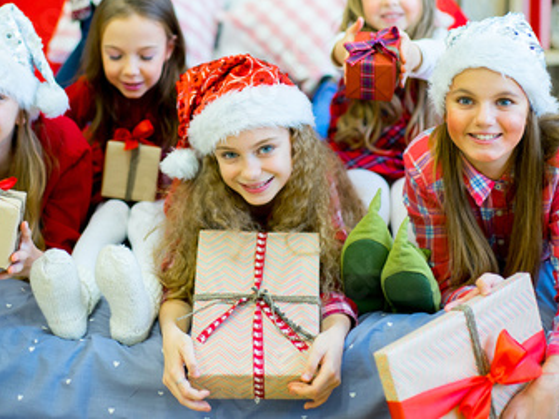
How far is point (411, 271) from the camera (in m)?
1.613
